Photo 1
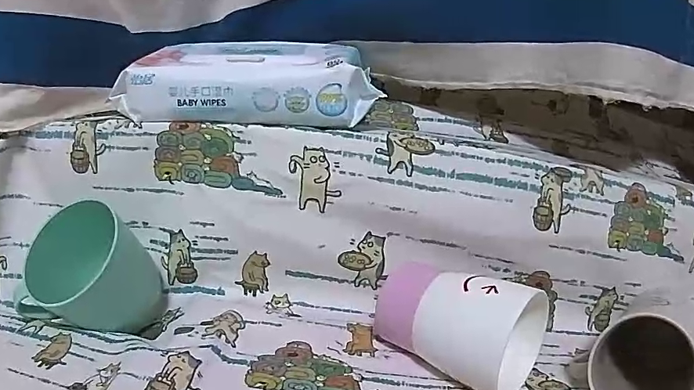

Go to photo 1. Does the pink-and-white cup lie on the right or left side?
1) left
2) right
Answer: 2
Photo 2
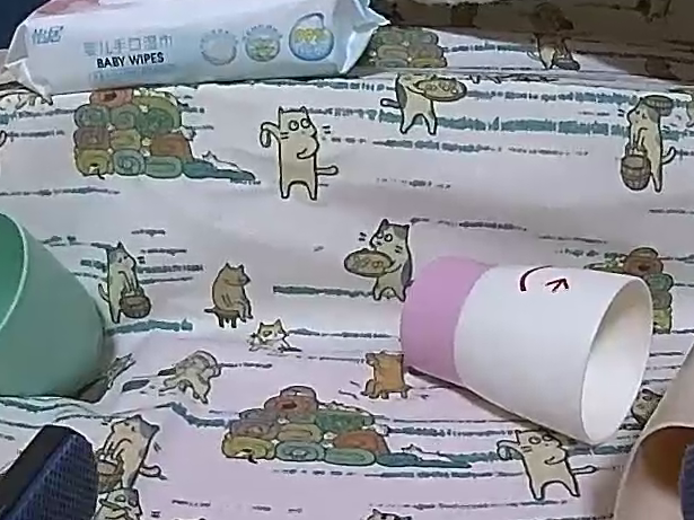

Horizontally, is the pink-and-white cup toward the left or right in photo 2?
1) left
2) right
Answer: 2
